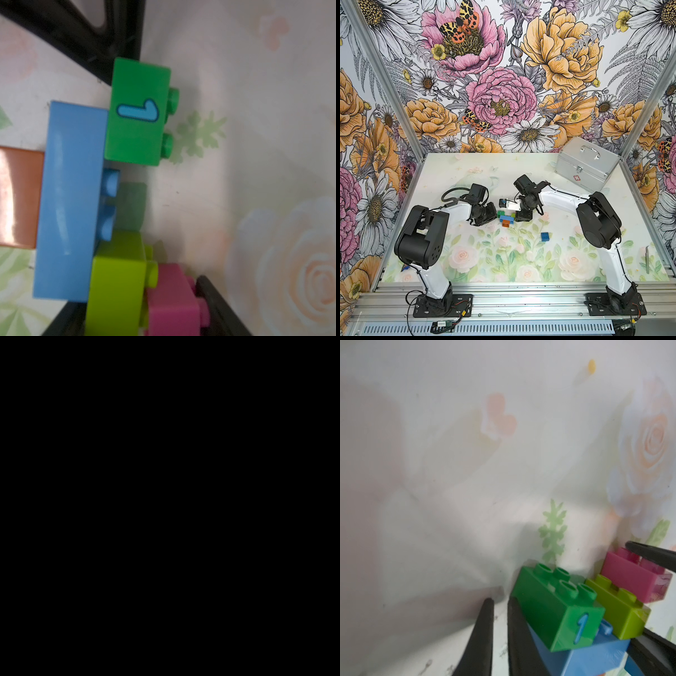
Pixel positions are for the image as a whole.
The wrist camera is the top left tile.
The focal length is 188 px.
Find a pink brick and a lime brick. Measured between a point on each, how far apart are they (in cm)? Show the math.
Pink brick: pixel (172, 302), depth ≈ 7.4 cm
Lime brick: pixel (117, 285), depth ≈ 6.9 cm
Difference across the image ≈ 2.3 cm
Depth difference = 7.4 − 6.9 = 0.5 cm
Straight-line distance = √(difference across the image² + depth difference²) = √(2.3² + 0.5²) = 2.4 cm
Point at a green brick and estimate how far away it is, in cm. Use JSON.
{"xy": [137, 111], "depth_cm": 6.7}
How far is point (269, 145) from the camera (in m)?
0.10
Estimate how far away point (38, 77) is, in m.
0.09
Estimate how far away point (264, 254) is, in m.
0.11
